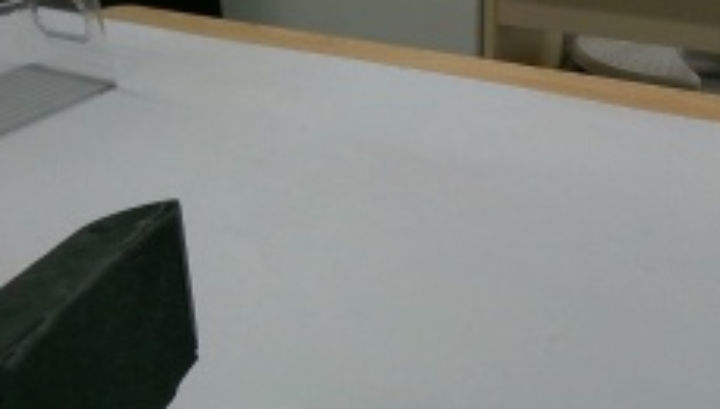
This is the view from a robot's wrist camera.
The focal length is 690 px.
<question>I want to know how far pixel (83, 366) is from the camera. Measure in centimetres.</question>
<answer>7.3 centimetres</answer>
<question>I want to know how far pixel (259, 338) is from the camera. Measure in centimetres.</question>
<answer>26.1 centimetres</answer>
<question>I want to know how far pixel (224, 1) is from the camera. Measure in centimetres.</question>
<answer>194.7 centimetres</answer>
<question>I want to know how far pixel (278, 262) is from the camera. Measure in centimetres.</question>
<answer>30.2 centimetres</answer>
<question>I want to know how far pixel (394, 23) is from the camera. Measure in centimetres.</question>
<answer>168.4 centimetres</answer>
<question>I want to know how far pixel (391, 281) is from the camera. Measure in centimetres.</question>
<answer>28.3 centimetres</answer>
